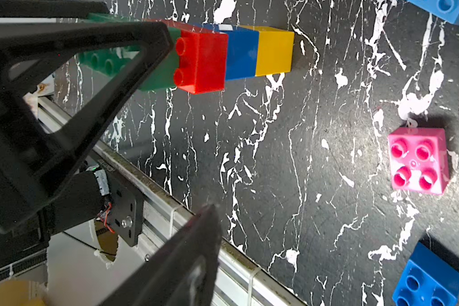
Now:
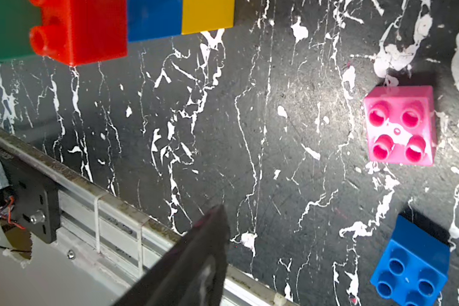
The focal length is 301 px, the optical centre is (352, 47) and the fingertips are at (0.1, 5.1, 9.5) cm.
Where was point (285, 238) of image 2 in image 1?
[322, 257]
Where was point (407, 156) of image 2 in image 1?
[420, 184]
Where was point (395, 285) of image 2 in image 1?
[412, 302]
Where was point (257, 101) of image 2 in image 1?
[306, 134]
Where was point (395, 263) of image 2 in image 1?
[412, 280]
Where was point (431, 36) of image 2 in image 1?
[443, 88]
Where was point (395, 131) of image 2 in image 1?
[412, 163]
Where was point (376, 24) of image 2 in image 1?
[400, 77]
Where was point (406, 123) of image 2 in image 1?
[420, 157]
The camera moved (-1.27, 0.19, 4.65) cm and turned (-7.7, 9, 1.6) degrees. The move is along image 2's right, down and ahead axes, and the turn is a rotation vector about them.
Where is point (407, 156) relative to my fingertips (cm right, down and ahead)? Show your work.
Match in image 1: (420, 184)
Lens distortion: small
Without the rotation = (420, 184) rotated by (7.7, -9, -1.6) degrees = (372, 134)
Parallax in x = 372 − 407 = -35 px
Pixels from centre = 372 − 352 = 20 px
Depth = (focal length × move right − pixels from centre × move ahead) / parallax = (301 × (-1.27) − 20 × 4.65) / (-35) = (-382.27 − 93) / (-35) = -475.27 / (-35) = 13.6 cm
Right of the camera ≈ 2.5 cm
Down from the camera ≈ 4.6 cm
From the fingertips = (right, down, depth) − fingertips = (2.5, 4.6, 13.6) − (0.1, 5.1, 9.5) = (2.4, -0.5, 4.1) cm
Would closing now pinch that exact spot? no
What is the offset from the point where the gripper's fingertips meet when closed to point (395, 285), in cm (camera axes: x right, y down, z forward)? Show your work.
Match in image 1: (412, 302)
Lens distortion: small
Without the rotation = (412, 302) rotated by (7.7, -9, -1.6) degrees = (366, 235)
Parallax in y = 235 − 285 = -50 px
Pixels from centre = 235 − 47 = 188 px
Depth = (focal length × move down − pixels from centre × move ahead) / parallax = (301 × 0.19 − 188 × 4.65) / (-50) = (57.19 − 874.2) / (-50) = -817.01 / (-50) = 16.3 cm
Right of the camera ≈ 2.4 cm
Down from the camera ≈ 12.0 cm
From the fingertips = (right, down, depth) − fingertips = (2.4, 12.0, 16.3) − (0.1, 5.1, 9.5) = (2.3, 6.9, 6.8) cm
Would closing now pinch that exact spot? no
